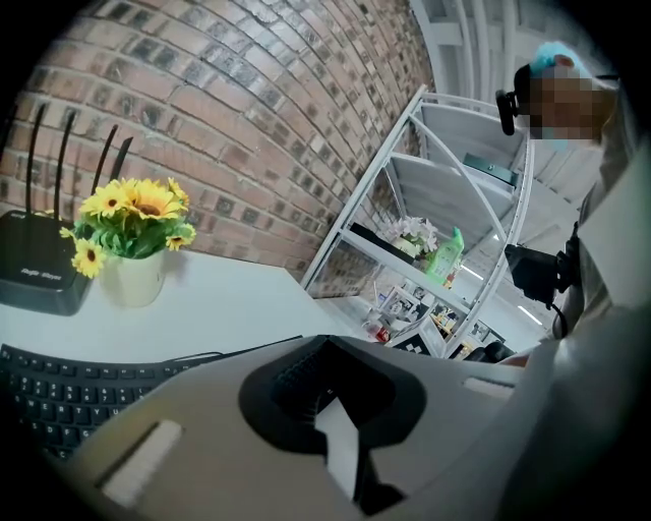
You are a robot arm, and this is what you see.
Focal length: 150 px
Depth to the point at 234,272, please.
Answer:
15.3 in
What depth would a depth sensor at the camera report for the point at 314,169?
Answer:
18.6 in
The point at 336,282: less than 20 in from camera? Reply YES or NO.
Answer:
NO
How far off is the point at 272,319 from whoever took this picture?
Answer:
12.6 in
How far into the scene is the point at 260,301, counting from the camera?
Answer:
13.8 in
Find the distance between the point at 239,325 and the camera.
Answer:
9.9 in
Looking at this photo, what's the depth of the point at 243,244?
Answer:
17.6 in
